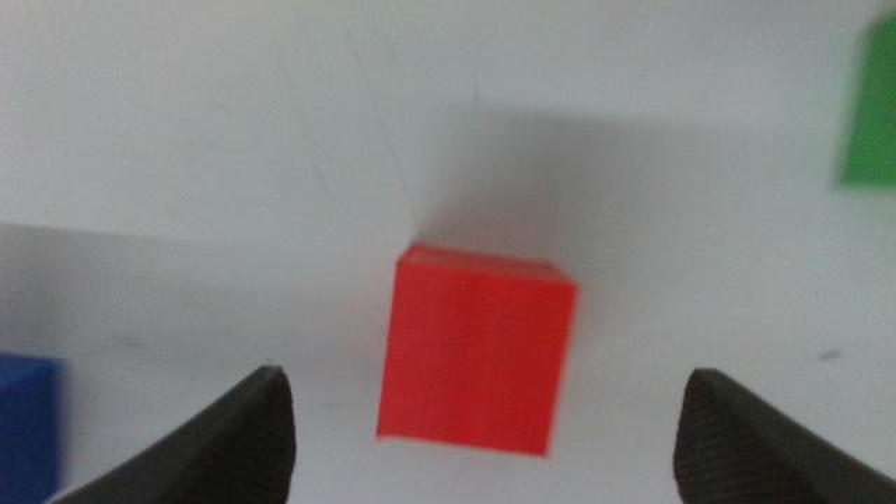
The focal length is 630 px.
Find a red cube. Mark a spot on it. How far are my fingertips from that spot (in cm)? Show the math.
Where the fingertips would meet: pixel (483, 419), depth ≈ 11.9 cm
Red cube: pixel (480, 324), depth ≈ 17.1 cm
Forward = object depth − fingertip depth = 17.1 − 11.9 = 5.2 cm
Right of the fingertips ≈ 0.2 cm
Down from the fingertips ≈ -1.2 cm
Total distance = √(forward² + right² + down²) = √(5.2² + 0.2² + (-1.2)²) = 5.3 cm
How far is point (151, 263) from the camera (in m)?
0.225
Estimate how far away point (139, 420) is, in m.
0.235
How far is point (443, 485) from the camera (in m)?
0.237
